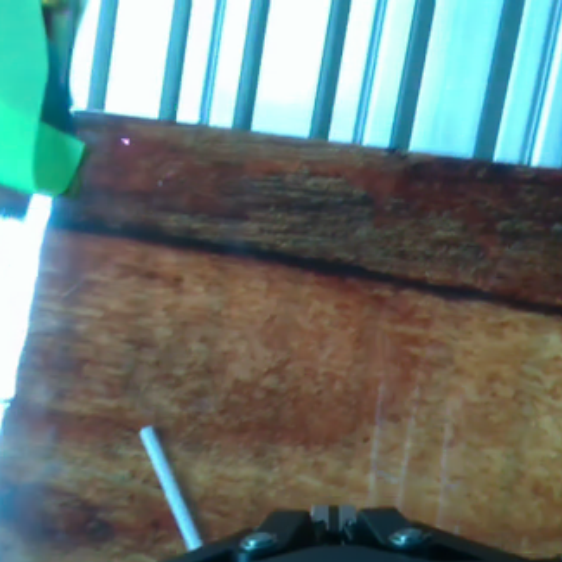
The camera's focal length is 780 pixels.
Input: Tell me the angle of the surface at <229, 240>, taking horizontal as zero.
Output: 0°
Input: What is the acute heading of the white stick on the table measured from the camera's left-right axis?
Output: 64°
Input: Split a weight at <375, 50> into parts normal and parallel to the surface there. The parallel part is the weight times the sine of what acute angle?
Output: 1°
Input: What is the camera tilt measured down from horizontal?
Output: 72°
